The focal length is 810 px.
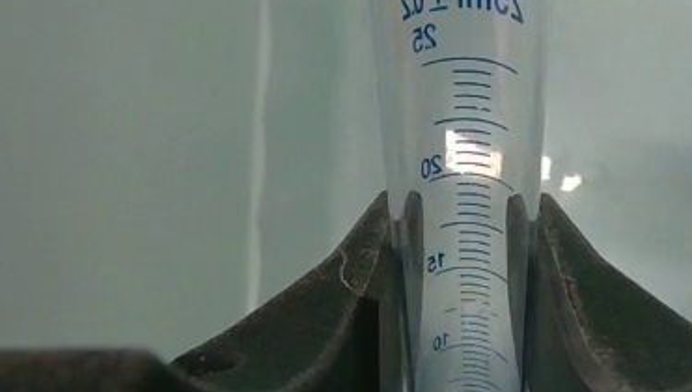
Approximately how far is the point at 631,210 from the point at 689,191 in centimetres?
1.8

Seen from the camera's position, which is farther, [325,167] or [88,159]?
[325,167]

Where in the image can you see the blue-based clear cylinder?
(461,19)

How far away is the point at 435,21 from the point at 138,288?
10.3 centimetres

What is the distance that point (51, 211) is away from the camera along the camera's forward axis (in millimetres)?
169

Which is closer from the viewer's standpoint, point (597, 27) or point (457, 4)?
point (457, 4)

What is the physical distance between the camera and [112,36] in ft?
0.578

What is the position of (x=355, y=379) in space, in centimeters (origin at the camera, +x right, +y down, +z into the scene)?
(0.1, 1.5, 6.9)

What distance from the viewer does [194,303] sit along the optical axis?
0.211 meters

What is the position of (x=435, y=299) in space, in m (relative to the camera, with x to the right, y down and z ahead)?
(0.013, 0.015, 0.120)

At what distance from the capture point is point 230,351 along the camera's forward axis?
8.2 centimetres

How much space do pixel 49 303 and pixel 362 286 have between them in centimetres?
9.3

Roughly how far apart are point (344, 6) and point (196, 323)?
4.29 inches

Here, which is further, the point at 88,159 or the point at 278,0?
the point at 278,0

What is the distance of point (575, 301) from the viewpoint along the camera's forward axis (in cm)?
9.0

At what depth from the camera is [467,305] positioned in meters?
0.119

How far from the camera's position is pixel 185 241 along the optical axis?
0.205 metres

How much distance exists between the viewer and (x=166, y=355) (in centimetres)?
20.3
